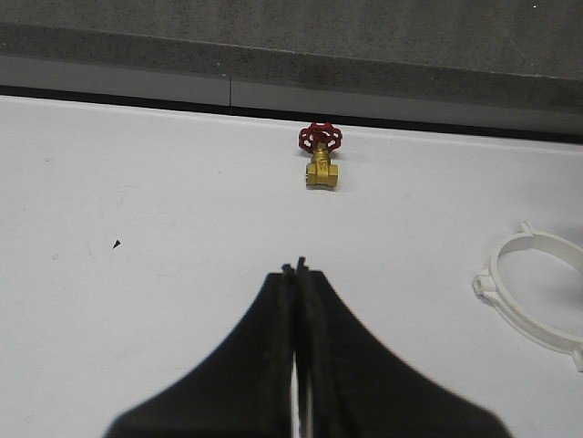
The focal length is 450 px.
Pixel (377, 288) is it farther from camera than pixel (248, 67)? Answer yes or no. no
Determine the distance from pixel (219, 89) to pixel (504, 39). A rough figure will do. approx. 14 inches
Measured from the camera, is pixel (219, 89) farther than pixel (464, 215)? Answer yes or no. yes
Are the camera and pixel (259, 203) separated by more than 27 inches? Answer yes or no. no
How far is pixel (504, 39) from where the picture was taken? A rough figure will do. approx. 21 inches
